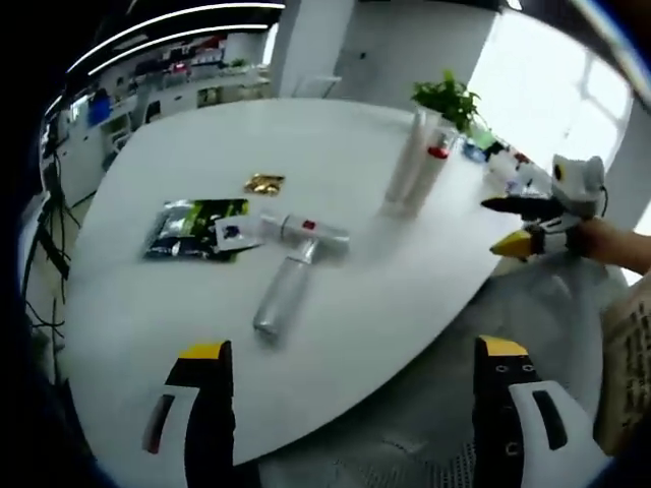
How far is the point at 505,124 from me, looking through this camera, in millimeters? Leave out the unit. 1505
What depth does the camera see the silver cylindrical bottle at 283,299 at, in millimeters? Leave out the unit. 190
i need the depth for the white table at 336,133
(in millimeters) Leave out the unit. 597
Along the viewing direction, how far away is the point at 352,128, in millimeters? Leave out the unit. 672
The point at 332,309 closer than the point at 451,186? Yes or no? yes
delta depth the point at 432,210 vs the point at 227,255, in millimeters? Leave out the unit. 178
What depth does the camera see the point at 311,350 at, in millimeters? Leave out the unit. 189
